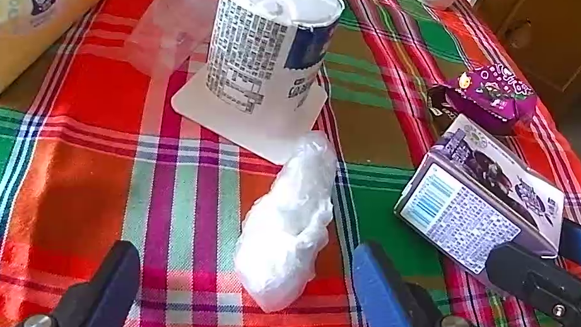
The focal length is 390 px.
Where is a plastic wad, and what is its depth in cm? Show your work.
Pixel: (291, 223)
Endpoints: (251, 205), (328, 235)
Size in pixels = √((328 − 251)² + (235 − 205)²) = 83 px
Actual size ≈ 2.7 cm
Distance from the camera = focal length × actual size ÷ size in pixels = 390 × 2.7 ÷ 83 = 12.7 cm
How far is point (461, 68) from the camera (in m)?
0.283
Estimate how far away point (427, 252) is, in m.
0.157
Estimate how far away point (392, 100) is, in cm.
22.0
